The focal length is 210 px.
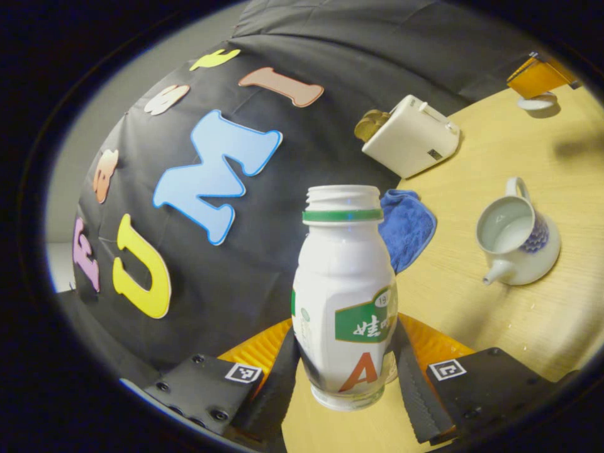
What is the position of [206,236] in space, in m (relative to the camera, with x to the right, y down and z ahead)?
(-0.276, 0.029, 0.528)

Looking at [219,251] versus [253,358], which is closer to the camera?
[253,358]

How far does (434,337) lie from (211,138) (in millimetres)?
701

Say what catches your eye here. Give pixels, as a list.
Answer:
- open teapot [516, 242]
- counter [567, 189]
- uncapped water bottle [344, 296]

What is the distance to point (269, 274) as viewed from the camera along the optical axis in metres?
0.531

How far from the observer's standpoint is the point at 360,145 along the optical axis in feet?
1.814

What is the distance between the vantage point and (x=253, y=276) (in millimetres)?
529

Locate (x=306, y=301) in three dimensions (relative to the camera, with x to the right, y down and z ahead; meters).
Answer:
(0.001, 0.042, 0.094)

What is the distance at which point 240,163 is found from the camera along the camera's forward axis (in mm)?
536

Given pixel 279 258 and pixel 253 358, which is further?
pixel 279 258

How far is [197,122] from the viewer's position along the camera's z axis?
54.0 cm

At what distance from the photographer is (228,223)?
0.527 meters

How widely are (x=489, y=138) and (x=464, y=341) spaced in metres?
0.418

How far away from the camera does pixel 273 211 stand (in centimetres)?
53.5

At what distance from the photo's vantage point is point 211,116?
541mm

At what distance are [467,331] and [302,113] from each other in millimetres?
710

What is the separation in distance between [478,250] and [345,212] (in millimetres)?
224

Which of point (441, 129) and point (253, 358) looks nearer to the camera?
point (253, 358)
